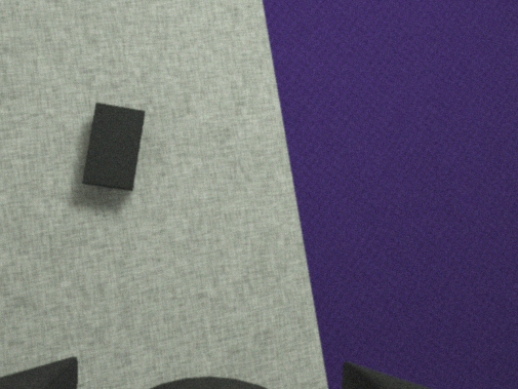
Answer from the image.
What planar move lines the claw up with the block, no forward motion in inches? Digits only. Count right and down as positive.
-3.7, -2.4
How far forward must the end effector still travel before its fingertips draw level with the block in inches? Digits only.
10.9
